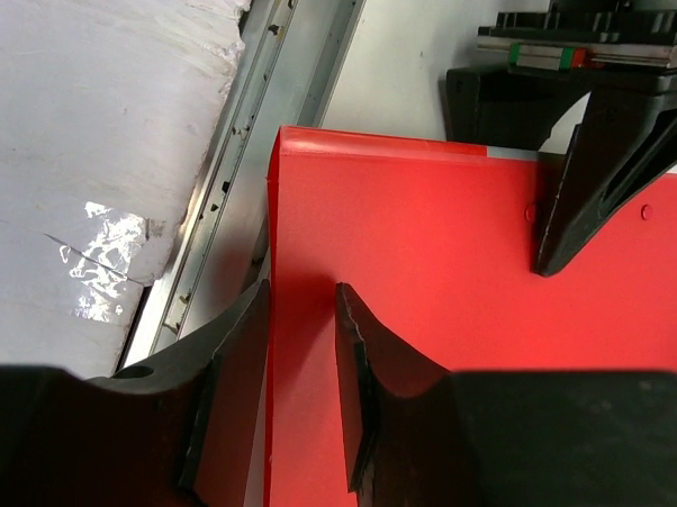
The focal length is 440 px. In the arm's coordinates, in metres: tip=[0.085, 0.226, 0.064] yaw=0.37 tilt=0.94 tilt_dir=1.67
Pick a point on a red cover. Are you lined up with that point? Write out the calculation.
Red cover: at (434, 237)
Spot straight below the gripper: (299, 291)
Gap right in the image ≈ 0.053 m
Gap up in the image ≈ 0.019 m
Image right, in the arm's axes = (cos(yaw), sin(yaw)) = (cos(0.37), sin(0.37)) = (0.932, 0.362)
Image up, in the arm's axes = (-sin(yaw), cos(yaw)) = (-0.362, 0.932)
Move = gap right × image right + gap up × image up = 0.053 × (0.932, 0.362) + 0.019 × (-0.362, 0.932) = (0.043, 0.037) m
Target = tip + move = (0.085, 0.226) + (0.043, 0.037) = (0.128, 0.263) m
Length of the move = √(0.043² + 0.037²) = 0.057 m
Lined up (within 0.02 m)? 0.057 ≥ 0.02, so no
